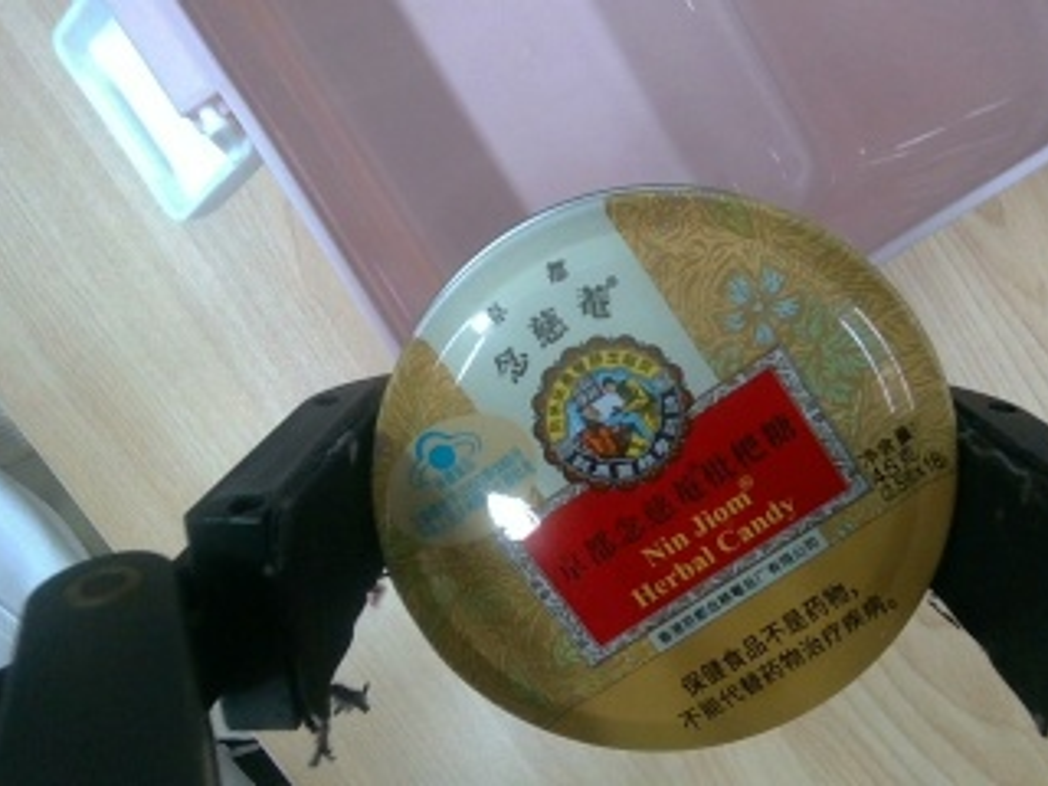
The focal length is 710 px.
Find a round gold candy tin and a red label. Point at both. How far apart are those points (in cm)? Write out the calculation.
Round gold candy tin: at (663, 466), depth ≈ 7.8 cm
Red label: at (633, 545), depth ≈ 8.0 cm
Gap across the image ≈ 0.9 cm
Depth gap = 8.0 - 7.8 = 0.2 cm
Total distance = sqrt(gap across the image^2 + depth gap^2) = sqrt(0.9^2 + 0.2^2) = 0.9 cm
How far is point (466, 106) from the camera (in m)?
0.25
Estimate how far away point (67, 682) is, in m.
0.05
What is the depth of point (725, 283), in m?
0.08
